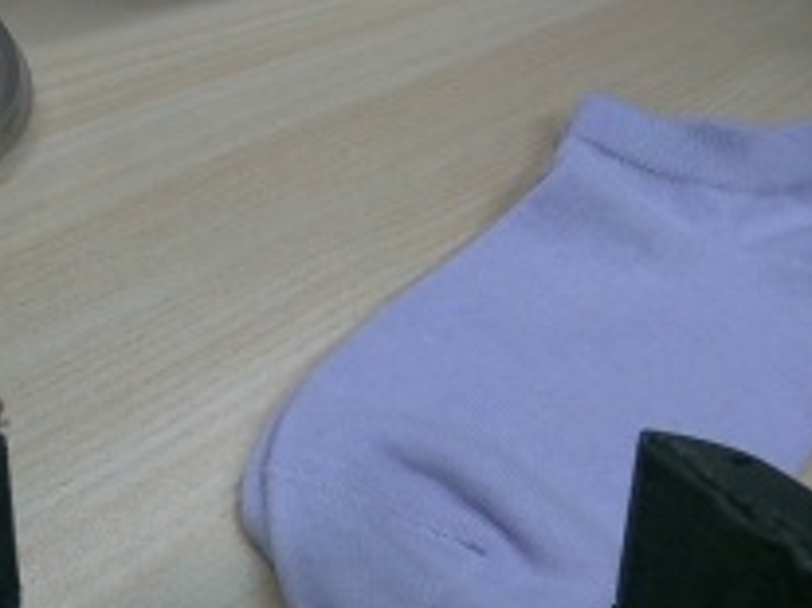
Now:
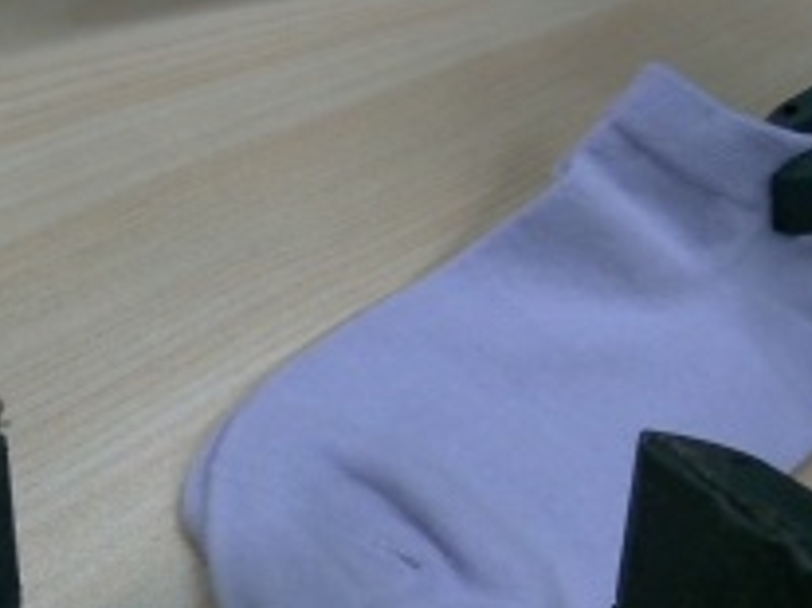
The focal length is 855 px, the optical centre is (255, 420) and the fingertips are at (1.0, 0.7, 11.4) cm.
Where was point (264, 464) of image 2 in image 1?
[318, 458]
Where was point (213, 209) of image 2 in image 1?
[273, 189]
